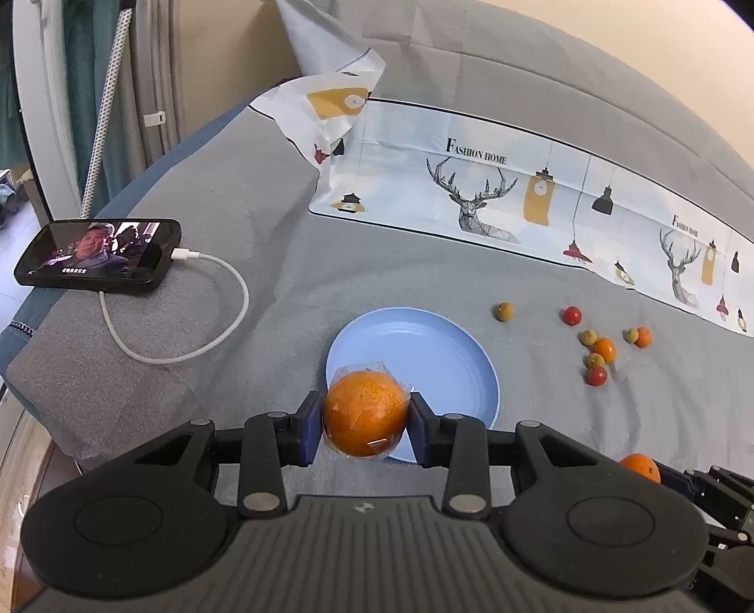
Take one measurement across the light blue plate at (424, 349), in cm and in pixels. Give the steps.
True size ≈ 19.4 cm
Edge pixels: (335, 338), (497, 379)
Size in pixels = sqrt((497 - 335)^2 + (379 - 338)^2) = 167 px
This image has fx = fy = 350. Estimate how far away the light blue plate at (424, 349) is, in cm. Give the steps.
Depth = focal length * true size / size in pixels = 350 * 19.4 / 167 = 40.7 cm
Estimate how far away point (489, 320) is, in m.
0.484
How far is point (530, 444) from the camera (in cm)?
8.2
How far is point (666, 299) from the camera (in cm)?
60.5
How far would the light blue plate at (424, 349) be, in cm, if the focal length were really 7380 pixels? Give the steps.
Depth = focal length * true size / size in pixels = 7380 * 19.4 / 167 = 857.3 cm
